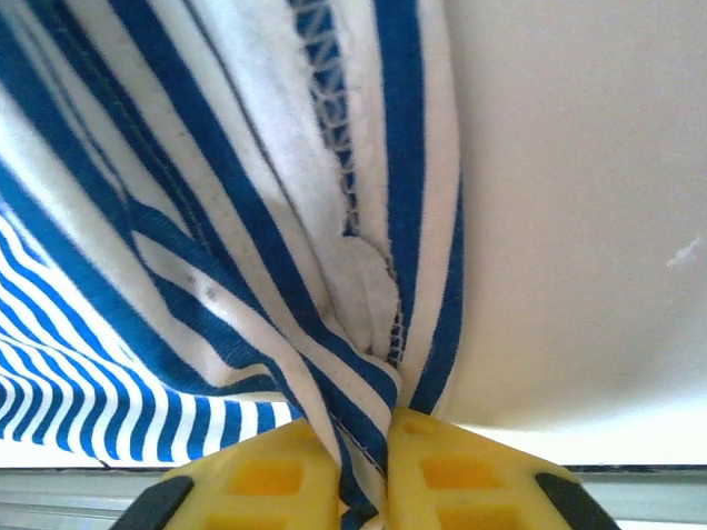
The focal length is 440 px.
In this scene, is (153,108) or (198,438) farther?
(198,438)

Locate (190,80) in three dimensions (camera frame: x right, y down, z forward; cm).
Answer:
(-2.3, -2.6, 6.2)

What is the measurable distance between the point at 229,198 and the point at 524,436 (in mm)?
74

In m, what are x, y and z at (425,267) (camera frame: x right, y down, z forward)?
(0.012, 0.000, 0.071)

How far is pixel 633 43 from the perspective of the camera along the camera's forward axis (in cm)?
4.7

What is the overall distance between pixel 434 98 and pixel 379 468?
0.061 metres

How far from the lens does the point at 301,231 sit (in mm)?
73

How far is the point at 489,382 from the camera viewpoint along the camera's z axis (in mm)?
83

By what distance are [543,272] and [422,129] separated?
0.093 feet

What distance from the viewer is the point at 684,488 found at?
0.283 ft

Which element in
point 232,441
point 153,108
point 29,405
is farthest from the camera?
point 29,405

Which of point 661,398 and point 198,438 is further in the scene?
point 198,438

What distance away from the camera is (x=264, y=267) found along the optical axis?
77 mm

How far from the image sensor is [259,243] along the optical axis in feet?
0.246

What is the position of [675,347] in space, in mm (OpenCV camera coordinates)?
(50, 13, 68)

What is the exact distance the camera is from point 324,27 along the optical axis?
0.055m

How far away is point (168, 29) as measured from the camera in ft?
0.193

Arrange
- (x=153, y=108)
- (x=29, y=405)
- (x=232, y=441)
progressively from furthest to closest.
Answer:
(x=29, y=405) → (x=232, y=441) → (x=153, y=108)

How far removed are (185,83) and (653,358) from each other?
84mm

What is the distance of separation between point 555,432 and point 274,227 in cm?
6.8

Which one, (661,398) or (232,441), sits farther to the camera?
(232,441)

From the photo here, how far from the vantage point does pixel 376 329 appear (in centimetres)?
8.0

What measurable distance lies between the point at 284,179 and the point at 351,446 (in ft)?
0.154
